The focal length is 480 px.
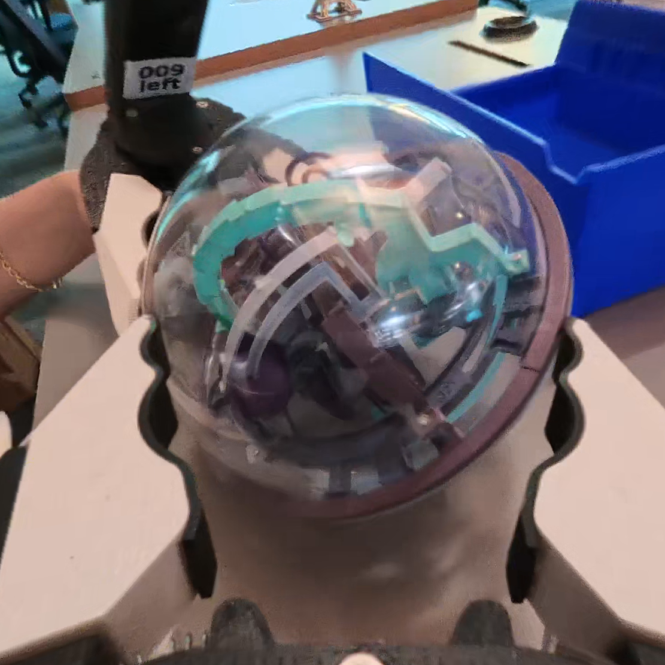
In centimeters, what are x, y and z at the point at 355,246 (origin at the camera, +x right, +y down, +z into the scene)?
(0.7, -2.2, 12.9)

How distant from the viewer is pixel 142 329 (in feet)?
0.396

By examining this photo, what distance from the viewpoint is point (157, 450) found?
0.297 feet

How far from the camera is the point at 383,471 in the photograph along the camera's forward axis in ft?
0.425

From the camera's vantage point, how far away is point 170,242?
15.3 centimetres

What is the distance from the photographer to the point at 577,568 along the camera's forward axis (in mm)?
62

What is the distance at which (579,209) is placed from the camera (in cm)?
22.4

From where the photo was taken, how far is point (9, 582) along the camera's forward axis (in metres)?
0.064

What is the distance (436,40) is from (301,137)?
2.568 feet

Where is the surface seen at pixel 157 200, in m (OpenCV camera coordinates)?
(-0.086, -0.065, 0.250)

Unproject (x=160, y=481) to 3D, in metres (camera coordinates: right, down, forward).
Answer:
(-0.027, 0.024, 0.078)

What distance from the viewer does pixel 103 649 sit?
0.060m

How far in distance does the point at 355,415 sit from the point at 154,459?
0.060m

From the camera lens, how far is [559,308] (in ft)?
0.425
